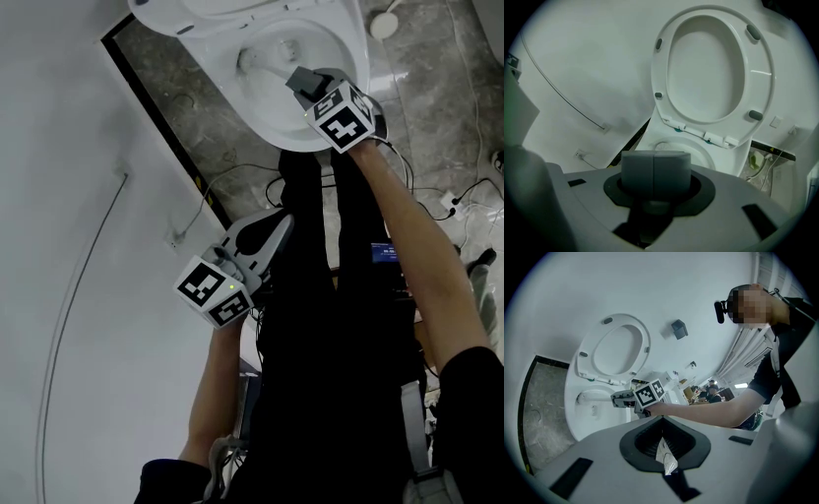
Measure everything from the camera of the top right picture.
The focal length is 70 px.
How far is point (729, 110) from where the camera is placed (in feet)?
0.523

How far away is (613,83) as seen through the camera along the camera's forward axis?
0.536 meters

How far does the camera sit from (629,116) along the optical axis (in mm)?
760

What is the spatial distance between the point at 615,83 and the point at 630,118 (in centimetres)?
39.0

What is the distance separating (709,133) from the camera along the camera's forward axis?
235 millimetres

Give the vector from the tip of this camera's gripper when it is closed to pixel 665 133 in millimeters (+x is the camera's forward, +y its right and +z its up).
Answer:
(243, 27, 10)

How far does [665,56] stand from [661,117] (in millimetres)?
247

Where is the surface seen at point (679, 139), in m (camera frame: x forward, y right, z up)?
(0.338, 0.084, -0.071)

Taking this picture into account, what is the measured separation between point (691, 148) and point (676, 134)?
97mm

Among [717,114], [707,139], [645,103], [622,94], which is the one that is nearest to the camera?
[717,114]

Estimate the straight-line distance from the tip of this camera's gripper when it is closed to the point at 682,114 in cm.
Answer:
19.9

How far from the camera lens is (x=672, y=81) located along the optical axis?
0.236 metres

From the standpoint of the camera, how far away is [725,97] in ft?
0.542

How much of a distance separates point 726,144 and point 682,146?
0.198 meters

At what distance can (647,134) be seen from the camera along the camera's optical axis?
1.191ft

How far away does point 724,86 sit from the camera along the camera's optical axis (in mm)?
155

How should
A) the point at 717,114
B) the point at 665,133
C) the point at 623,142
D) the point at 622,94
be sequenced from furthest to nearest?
1. the point at 623,142
2. the point at 622,94
3. the point at 665,133
4. the point at 717,114

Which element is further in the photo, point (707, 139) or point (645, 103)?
point (645, 103)

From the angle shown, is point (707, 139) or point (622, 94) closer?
point (707, 139)

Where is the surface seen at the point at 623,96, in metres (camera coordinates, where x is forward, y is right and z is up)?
(0.654, -0.370, 0.283)

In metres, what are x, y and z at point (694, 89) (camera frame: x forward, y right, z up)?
(0.216, 0.108, 0.115)

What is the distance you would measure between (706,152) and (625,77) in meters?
0.843

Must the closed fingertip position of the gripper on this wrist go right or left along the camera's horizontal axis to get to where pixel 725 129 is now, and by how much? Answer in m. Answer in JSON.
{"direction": "right", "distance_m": 0.203}

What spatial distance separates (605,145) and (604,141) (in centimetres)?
4.3

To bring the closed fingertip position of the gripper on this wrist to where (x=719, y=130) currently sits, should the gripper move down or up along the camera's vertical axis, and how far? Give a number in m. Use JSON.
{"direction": "up", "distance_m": 0.035}

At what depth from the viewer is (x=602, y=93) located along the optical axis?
49.1 centimetres

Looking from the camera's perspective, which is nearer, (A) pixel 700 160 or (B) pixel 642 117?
(A) pixel 700 160
